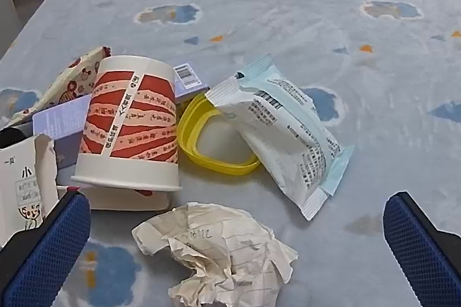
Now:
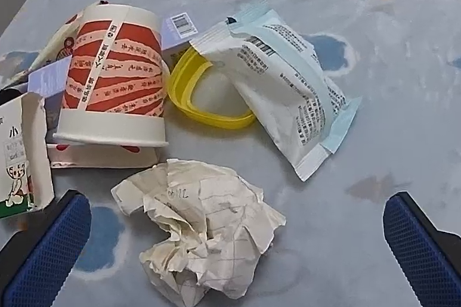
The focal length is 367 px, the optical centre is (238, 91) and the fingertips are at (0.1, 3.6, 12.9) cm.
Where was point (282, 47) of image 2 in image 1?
[287, 101]
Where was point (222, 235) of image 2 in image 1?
[246, 270]
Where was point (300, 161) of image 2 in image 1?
[305, 203]
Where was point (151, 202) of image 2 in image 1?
[174, 242]
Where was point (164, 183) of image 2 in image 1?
[184, 225]
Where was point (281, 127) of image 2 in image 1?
[285, 173]
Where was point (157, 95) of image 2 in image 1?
[174, 143]
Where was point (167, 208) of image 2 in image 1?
[188, 247]
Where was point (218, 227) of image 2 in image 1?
[240, 263]
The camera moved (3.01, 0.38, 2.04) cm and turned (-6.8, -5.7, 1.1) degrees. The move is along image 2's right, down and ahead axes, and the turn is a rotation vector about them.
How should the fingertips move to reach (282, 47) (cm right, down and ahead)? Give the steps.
In image 1: (287, 101)
Lens distortion: small
Corrected for the turn = (287, 101) rotated by (6.8, 5.7, -1.1) degrees = (325, 56)
Shift in x = 325 − 282 = 43 px
Pixels from centre = 325 − 238 = 87 px
Depth = (focal length × move right − pixels from centre × move ahead) ÷ shift = (367 × 3.01 − 87 × 2.04) ÷ 43 = (1104.67 − 177.48) ÷ 43 = 927.19 ÷ 43 = 21.6 cm
Right of the camera = (x − centre x) × depth ÷ focal length = (282 − 238) × 21.6 ÷ 367 = 2.6 cm
Down from the camera = (y − centre y) × depth ÷ focal length = (47 − 91) × 21.6 ÷ 367 = -2.6 cm
Offset = (right, down, depth) − fingertips = (2.6, -2.6, 21.6) − (0.1, 3.6, 12.9) = (2.5, -6.2, 8.7) cm
Between the fingers? no
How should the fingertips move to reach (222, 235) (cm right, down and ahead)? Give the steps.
In image 1: (246, 270)
Lens distortion: significant, but it mostly cancels in the depth
Corrected for the turn = (246, 270) rotated by (6.8, 5.7, -1.1) degrees = (284, 219)
Shift in x = 284 − 222 = 62 px
Pixels from centre = 284 − 238 = 46 px
Depth = (focal length × move right − pixels from centre × move ahead) ÷ shift = (367 × 3.01 − 46 × 2.04) ÷ 62 = (1104.67 − 93.84) ÷ 62 = 1010.83 ÷ 62 = 16.3 cm
Right of the camera ≈ -0.8 cm
Down from the camera ≈ 6.8 cm
Offset = (right, down, depth) − fingertips = (-0.8, 6.8, 16.3) − (0.1, 3.6, 12.9) = (-0.9, 3.2, 3.4) cm
Between the fingers? no
